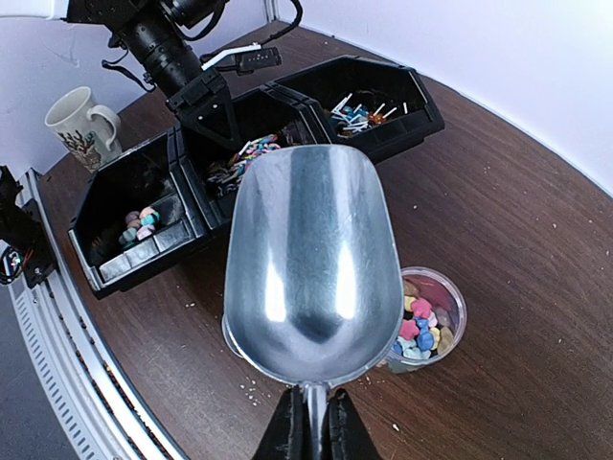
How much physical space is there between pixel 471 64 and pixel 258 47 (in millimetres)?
408

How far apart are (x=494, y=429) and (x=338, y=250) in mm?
320

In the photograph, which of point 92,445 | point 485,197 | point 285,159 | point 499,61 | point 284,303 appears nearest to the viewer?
point 284,303

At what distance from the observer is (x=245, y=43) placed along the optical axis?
0.68m

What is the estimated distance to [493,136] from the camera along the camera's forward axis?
48.4cm

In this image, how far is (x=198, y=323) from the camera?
1.160 ft

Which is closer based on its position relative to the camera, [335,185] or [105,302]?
[335,185]

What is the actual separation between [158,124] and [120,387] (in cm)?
45.4

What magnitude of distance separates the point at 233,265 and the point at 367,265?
4.8 centimetres

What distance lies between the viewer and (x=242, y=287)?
108 millimetres

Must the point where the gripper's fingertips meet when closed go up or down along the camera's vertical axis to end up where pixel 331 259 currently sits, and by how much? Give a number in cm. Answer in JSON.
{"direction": "up", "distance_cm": 4.3}

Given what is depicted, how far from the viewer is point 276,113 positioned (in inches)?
14.32

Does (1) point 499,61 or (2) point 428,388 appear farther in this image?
(1) point 499,61

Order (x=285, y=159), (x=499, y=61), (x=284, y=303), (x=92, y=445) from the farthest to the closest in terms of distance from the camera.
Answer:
(x=499, y=61) → (x=92, y=445) → (x=285, y=159) → (x=284, y=303)

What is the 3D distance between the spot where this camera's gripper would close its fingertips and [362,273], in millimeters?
49

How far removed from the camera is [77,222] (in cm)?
24.2

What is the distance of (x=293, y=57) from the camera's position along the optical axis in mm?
629

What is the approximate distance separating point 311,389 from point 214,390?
0.958 feet

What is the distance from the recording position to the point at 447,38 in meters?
0.50

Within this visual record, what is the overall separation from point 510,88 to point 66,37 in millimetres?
845

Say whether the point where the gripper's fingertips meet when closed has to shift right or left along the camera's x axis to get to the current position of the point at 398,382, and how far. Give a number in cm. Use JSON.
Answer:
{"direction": "right", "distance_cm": 9.1}

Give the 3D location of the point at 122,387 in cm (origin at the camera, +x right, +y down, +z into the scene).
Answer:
(-22.8, 19.2, 31.2)

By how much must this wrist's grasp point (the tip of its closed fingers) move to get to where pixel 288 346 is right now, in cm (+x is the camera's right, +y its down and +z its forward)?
(-0.9, -1.5, 1.2)

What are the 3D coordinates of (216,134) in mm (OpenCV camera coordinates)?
(-113, -111, 366)

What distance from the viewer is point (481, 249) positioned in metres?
0.38

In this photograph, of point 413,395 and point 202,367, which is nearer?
point 413,395

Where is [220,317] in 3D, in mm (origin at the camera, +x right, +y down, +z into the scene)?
(-105, 104, 357)
